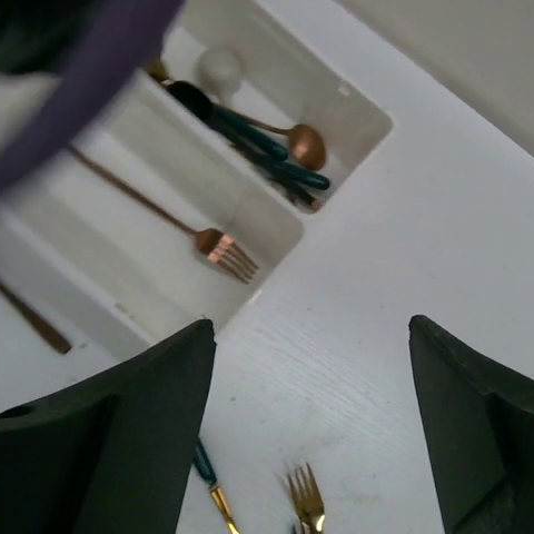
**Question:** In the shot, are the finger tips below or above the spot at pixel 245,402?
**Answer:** above

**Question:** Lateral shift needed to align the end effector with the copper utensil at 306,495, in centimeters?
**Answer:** left by 1.2 centimeters

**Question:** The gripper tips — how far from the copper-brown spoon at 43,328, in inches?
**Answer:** 11.7 inches

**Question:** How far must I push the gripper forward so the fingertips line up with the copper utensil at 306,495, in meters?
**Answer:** 0.010 meters

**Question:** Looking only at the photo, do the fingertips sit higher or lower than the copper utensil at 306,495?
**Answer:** higher

